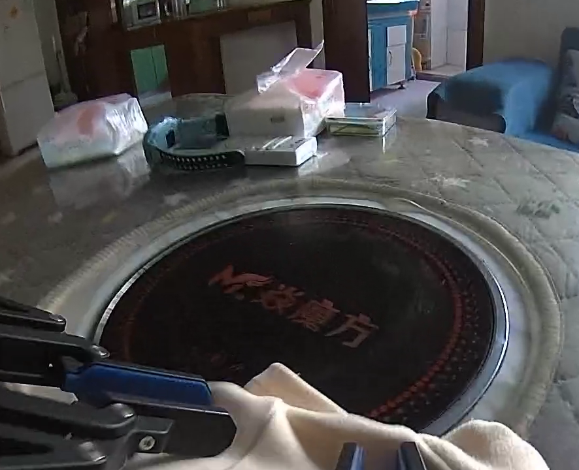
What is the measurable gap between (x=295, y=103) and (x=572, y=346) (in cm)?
34.2

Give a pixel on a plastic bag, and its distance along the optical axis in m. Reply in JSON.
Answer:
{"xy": [91, 130], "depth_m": 0.554}

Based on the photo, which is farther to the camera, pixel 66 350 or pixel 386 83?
pixel 386 83

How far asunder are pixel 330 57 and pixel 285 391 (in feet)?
8.216

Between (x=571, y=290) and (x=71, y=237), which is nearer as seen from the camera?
(x=571, y=290)

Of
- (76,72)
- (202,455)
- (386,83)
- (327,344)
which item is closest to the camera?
(202,455)

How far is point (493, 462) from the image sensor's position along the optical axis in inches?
5.02

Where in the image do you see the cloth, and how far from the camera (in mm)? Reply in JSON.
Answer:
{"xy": [300, 415], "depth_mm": 164}

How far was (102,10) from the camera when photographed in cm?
381.1

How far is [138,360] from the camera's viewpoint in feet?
0.807

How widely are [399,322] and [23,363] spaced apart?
0.179m

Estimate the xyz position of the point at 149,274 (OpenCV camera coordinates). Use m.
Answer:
(-0.095, 0.023, 0.319)

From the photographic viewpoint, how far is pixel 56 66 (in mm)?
4217

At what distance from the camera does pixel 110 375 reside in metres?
0.167

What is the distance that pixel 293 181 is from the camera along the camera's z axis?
410 millimetres

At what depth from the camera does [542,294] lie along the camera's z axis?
241 millimetres

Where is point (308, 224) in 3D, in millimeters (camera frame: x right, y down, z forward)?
(13, -7, 345)

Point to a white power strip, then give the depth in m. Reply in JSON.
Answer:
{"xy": [281, 149], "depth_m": 0.432}

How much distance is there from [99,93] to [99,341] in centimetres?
446.0

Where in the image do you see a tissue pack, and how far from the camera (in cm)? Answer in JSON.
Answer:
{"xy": [286, 102], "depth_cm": 46.4}

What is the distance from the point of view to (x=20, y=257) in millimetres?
377
